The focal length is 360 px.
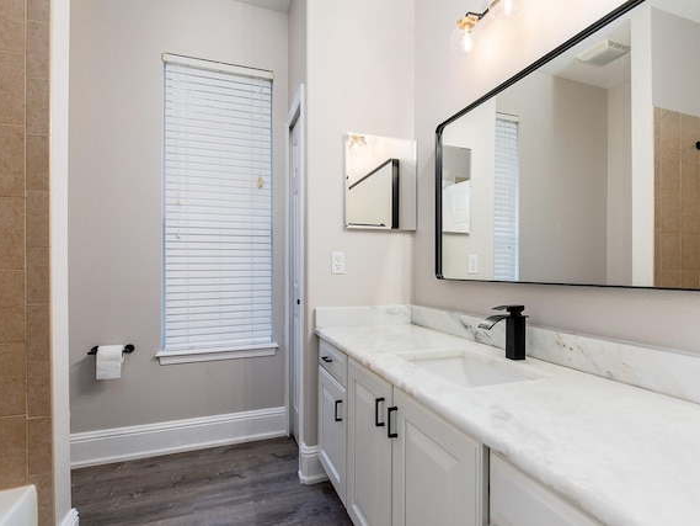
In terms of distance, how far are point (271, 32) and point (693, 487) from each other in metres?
3.07

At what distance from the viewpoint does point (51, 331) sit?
4.33 ft

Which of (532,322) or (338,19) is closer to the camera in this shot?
(532,322)

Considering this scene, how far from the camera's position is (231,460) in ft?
7.46

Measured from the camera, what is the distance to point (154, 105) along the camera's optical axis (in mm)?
2385

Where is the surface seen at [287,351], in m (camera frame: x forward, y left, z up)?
(2.61, 0.45, -0.64)

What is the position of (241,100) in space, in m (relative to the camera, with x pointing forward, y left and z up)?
(2.57, 0.75, 1.14)

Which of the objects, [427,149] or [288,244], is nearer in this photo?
[427,149]

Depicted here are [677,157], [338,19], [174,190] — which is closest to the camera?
[677,157]

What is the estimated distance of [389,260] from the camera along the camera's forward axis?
2165 mm

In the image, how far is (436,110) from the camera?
198 centimetres

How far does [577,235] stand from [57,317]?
1.89 metres

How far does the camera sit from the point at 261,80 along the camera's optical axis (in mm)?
2609

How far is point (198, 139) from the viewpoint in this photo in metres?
2.49

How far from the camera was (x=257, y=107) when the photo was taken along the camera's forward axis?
2607 millimetres

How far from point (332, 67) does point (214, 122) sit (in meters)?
0.97

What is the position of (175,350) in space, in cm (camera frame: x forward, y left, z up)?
(243, 114, -57)

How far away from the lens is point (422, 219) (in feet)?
6.97

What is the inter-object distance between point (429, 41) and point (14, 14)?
1.81 m

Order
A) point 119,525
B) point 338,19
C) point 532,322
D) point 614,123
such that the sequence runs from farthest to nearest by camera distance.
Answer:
point 338,19 > point 119,525 > point 532,322 > point 614,123

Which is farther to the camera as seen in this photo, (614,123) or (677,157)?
(614,123)

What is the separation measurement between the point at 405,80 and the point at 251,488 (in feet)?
8.19

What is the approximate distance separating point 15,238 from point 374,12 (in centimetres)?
208
